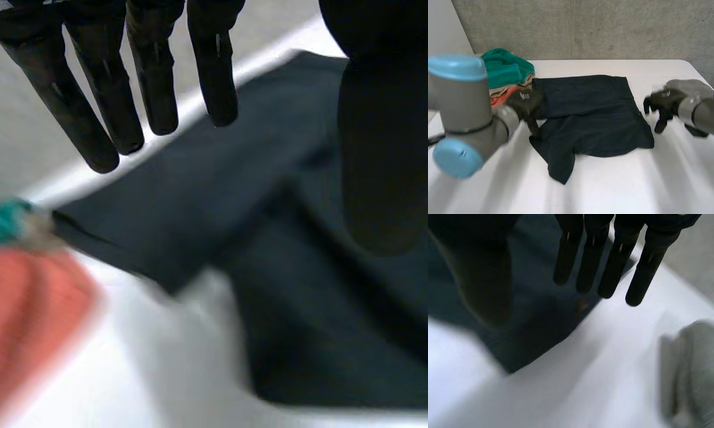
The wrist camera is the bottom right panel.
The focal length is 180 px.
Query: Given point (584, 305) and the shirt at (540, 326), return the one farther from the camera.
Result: point (584, 305)
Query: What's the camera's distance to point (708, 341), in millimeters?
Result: approximately 250 mm
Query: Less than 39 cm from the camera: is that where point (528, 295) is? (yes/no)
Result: yes
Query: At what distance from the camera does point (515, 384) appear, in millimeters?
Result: approximately 186 mm
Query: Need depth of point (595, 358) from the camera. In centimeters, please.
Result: approximately 24.5 cm
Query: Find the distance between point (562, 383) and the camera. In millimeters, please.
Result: approximately 207 mm
